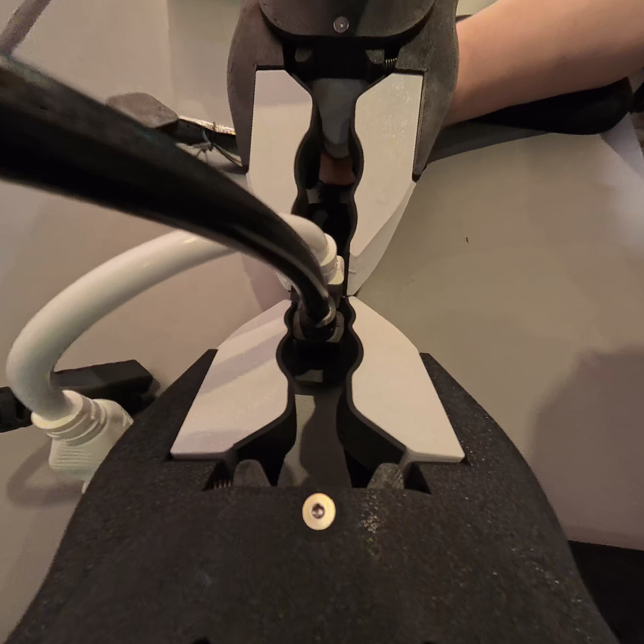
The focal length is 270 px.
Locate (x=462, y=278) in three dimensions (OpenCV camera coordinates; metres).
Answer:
(0.101, -0.031, 0.195)

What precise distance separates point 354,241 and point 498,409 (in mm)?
140

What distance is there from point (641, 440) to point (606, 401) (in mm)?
26

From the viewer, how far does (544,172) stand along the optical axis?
0.751 ft

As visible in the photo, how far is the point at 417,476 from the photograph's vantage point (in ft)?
0.20

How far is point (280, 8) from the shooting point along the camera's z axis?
0.356 ft

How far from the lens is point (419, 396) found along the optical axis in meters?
0.08

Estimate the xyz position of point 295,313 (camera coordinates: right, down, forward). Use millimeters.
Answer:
(-12, -4, 121)

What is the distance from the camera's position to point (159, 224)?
0.653ft

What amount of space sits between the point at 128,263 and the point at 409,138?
0.11 meters

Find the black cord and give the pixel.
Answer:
(174,195)

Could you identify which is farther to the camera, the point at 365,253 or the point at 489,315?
the point at 489,315

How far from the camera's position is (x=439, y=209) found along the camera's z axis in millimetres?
213

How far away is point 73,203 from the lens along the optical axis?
0.20 m

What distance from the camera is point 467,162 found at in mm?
230

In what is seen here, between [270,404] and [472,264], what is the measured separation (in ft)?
0.62

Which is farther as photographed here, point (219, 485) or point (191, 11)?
point (191, 11)

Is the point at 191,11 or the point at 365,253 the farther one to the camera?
the point at 191,11
